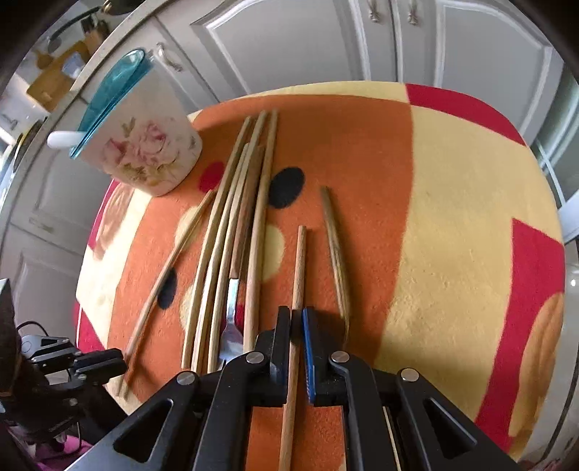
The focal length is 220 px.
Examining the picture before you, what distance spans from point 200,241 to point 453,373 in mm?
202

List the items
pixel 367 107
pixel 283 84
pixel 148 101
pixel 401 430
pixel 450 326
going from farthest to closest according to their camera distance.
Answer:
1. pixel 283 84
2. pixel 367 107
3. pixel 148 101
4. pixel 450 326
5. pixel 401 430

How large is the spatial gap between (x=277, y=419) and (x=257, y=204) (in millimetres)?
145

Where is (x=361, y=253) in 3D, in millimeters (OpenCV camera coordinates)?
(41, -2, 128)

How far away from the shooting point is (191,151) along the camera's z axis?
0.19 m

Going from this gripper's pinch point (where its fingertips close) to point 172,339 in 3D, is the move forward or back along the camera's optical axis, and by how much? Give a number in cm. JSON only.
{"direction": "forward", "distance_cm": 2.2}

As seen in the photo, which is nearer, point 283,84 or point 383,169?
point 383,169

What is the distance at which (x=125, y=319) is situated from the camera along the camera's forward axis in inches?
6.95

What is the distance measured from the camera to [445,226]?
11.6 cm

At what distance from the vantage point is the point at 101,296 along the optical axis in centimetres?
20.3

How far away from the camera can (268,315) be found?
0.13 m

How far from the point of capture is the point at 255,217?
15.3 cm

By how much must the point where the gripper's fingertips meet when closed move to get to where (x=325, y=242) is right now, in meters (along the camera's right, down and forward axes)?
(0.020, -0.046, 0.008)

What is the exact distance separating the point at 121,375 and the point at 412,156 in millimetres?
335

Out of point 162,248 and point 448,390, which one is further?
point 162,248

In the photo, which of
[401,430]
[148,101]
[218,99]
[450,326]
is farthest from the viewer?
[218,99]

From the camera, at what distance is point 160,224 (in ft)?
0.64

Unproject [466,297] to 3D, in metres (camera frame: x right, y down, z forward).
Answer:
(0.103, 0.023, 0.100)

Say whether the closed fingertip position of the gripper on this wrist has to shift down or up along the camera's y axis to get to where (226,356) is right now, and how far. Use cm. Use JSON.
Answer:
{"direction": "down", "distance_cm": 2.8}

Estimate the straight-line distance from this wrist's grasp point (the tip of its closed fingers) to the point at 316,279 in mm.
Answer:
27

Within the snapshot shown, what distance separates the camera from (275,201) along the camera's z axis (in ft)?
0.52

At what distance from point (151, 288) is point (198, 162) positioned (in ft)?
0.45

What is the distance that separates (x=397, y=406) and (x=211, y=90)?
65.7 cm

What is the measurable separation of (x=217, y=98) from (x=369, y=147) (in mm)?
529

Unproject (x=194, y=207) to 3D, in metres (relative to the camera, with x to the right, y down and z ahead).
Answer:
(-0.089, -0.045, 0.185)

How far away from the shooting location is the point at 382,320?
0.11 meters

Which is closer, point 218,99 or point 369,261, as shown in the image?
point 369,261
